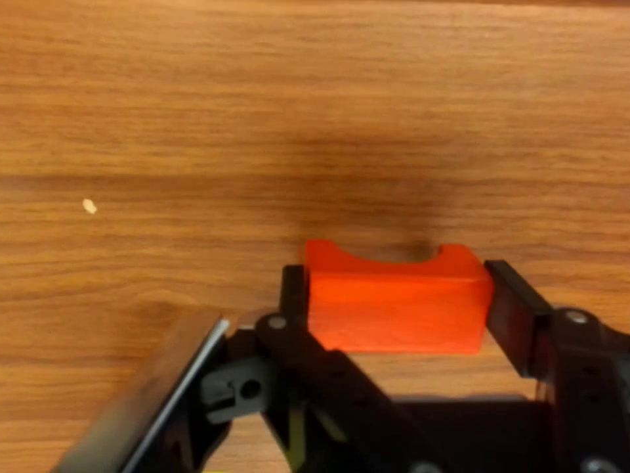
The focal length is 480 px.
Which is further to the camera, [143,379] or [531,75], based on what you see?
[531,75]

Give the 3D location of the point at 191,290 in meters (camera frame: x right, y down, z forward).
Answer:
(-0.049, 0.022, 0.193)

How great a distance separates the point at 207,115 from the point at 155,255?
2.29 inches

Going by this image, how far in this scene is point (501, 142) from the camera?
177mm

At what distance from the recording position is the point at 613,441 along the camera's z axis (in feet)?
0.243

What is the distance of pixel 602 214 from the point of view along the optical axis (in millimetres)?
189

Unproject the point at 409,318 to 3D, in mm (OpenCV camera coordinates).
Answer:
(30, 26, 155)

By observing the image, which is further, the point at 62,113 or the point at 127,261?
the point at 127,261

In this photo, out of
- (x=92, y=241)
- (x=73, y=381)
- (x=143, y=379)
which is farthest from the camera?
(x=73, y=381)

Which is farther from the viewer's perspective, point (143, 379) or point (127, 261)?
point (127, 261)

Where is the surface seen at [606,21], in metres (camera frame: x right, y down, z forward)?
(0.099, -0.073, 0.163)

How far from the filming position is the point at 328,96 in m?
0.169

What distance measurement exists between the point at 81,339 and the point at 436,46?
17.8 centimetres

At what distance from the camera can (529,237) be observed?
0.627 feet

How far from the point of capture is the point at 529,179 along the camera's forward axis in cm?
18.2

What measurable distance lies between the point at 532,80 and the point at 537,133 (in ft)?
0.063

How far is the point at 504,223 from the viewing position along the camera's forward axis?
18.8 cm

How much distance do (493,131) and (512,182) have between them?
22 mm

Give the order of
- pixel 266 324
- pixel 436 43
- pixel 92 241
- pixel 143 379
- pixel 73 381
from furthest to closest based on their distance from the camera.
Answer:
pixel 73 381
pixel 92 241
pixel 436 43
pixel 266 324
pixel 143 379

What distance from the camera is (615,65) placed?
0.169 meters

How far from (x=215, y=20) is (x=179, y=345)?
0.352ft

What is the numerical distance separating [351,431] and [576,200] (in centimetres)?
15.1

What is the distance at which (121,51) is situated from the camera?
0.161 metres
